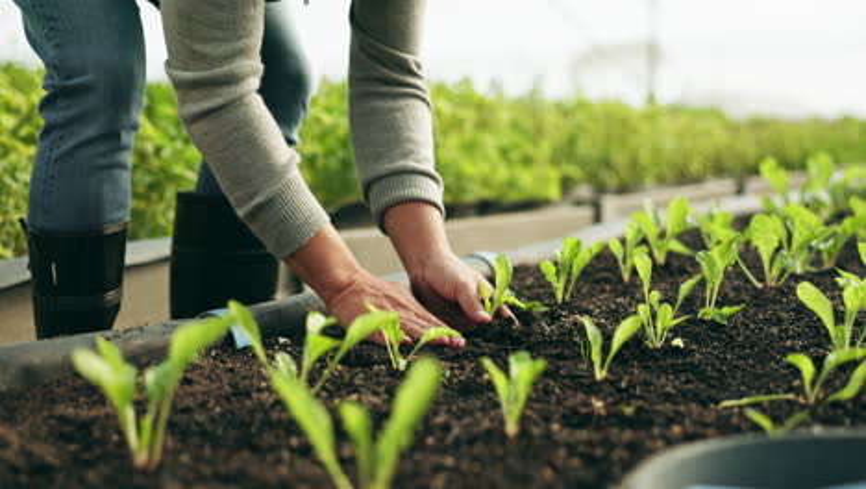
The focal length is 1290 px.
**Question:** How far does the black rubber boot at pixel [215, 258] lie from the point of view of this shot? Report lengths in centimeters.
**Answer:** 176.3 cm or so.

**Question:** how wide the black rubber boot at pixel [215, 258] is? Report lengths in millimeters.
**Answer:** About 131 mm, judging by the image.

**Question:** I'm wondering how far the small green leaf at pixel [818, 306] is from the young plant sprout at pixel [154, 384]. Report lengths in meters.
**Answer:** That's roughly 0.668 m.

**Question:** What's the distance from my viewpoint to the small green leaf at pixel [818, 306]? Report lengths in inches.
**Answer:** 51.5 in or so.

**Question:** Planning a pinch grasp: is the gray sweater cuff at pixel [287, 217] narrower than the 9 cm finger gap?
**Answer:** yes

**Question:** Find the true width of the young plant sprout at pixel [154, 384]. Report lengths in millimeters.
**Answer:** Something like 79 mm.

